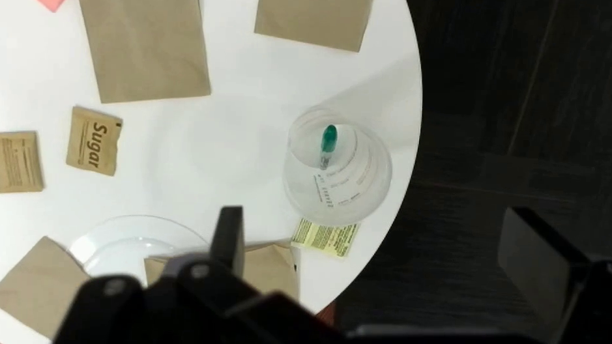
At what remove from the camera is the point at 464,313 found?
1.524 meters

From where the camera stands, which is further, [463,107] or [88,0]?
[463,107]

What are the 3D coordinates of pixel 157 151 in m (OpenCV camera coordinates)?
(-0.152, -0.021, 0.482)

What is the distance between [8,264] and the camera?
0.504 metres

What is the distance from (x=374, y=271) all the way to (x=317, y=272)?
92.8 cm

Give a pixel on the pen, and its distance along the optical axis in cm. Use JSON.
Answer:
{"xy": [328, 139], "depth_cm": 38.7}

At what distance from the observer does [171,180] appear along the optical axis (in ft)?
1.620

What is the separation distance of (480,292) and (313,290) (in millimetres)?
1104

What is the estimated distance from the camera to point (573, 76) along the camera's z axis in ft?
4.268

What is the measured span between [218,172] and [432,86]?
91.0 centimetres

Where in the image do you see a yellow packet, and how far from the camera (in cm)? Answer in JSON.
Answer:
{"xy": [326, 237], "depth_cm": 53.3}

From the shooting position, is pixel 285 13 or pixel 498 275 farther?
pixel 498 275

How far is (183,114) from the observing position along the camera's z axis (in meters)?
0.472

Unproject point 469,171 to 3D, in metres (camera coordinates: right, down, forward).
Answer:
(0.457, -0.003, 1.367)

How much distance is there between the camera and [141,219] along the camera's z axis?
503 millimetres

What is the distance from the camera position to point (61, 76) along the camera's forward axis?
17.54 inches

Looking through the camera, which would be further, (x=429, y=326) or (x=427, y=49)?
(x=429, y=326)

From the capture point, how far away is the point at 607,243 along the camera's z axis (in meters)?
1.492

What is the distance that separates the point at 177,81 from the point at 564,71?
116.9cm
